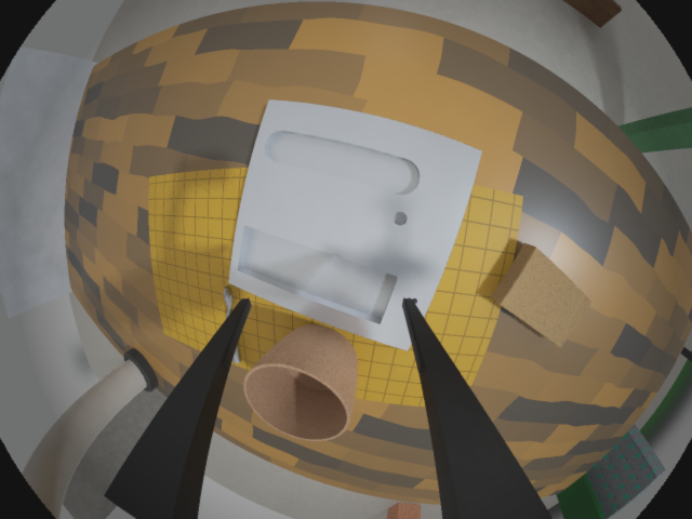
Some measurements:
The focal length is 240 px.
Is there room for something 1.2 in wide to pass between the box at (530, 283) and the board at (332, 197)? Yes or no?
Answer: yes
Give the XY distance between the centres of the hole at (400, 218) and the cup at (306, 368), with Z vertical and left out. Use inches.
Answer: 5.8 in
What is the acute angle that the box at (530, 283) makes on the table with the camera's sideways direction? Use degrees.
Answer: 29 deg
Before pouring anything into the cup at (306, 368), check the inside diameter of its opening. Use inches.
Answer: 3.1 in
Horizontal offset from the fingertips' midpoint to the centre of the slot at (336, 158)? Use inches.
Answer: 3.2 in
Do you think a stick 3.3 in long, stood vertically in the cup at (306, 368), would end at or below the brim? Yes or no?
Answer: no
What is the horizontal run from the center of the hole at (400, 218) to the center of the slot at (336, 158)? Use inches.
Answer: 2.4 in
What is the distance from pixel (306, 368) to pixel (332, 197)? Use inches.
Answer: 4.6 in
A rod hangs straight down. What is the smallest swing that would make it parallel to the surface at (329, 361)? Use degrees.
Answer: 3 deg
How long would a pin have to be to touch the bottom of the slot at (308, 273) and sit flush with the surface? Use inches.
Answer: 0.4 in
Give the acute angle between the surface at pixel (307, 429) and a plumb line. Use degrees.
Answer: 1 deg
